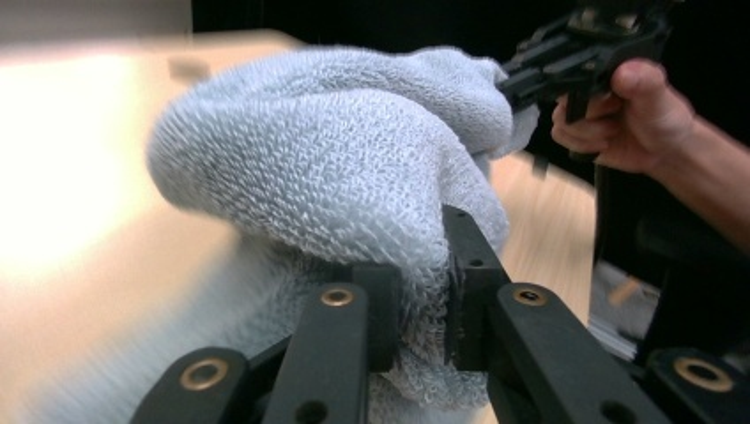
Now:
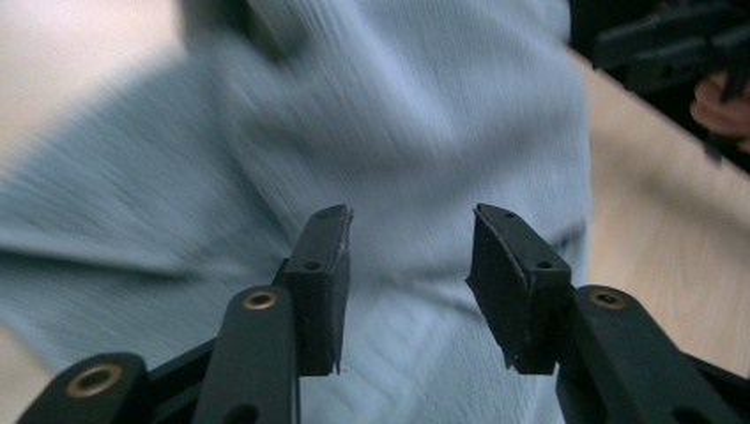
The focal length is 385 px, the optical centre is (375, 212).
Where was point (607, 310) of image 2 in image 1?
on the gripper
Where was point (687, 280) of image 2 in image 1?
hidden
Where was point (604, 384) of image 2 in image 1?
on the gripper
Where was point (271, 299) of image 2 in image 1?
on the gripper
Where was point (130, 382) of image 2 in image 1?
on the gripper
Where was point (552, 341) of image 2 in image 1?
on the gripper
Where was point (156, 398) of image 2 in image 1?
on the gripper
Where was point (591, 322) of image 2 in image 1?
on the gripper
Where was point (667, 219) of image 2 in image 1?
hidden
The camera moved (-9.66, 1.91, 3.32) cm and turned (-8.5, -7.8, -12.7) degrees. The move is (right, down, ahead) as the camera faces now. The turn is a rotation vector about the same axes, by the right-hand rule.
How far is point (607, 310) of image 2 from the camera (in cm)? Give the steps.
Match in image 1: it moves with the camera, so can't triangulate
Estimated depth ≈ 6.4 cm
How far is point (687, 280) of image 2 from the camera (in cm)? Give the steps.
Match in image 1: hidden, so can't triangulate
Estimated depth ≈ 25.7 cm
